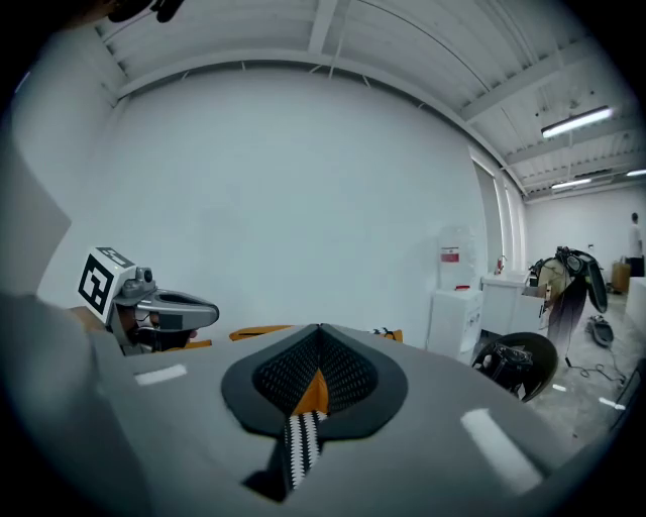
> Distance of the point at (412, 199) from the lens in centimetres? No need to be exact. Digits only.
102
> Depth reading at the point at (355, 233) in centimetres? No need to be exact. Digits only.
90
> Quick one: depth of the point at (249, 174) in centimetres? No need to be exact. Digits only.
76
